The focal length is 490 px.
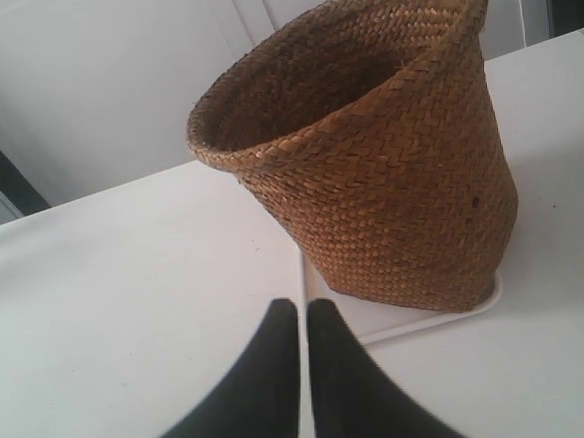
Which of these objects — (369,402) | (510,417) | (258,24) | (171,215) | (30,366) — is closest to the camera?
(369,402)

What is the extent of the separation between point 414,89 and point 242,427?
266 millimetres

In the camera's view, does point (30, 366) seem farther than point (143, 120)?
No

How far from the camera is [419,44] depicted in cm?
47.2

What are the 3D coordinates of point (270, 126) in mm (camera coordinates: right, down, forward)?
(-24, -101, 531)

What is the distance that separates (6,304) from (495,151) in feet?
2.461

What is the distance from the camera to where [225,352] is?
1.732ft

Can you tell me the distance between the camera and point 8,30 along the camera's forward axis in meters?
1.237

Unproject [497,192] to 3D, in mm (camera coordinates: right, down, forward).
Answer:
(170, -22, 408)

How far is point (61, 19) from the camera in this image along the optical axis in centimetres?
121.1

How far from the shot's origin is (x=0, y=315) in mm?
767

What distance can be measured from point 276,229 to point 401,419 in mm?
588

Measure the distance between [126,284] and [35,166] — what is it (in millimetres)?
999

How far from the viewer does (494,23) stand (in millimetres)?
1135

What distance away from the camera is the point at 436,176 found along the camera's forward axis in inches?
13.86

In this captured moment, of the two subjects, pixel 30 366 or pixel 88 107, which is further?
pixel 88 107

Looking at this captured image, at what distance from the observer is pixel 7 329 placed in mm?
729

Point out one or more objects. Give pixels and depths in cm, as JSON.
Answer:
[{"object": "straw basket", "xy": [375, 156], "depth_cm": 32.8}, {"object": "white tray", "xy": [415, 318], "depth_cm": 46.0}]
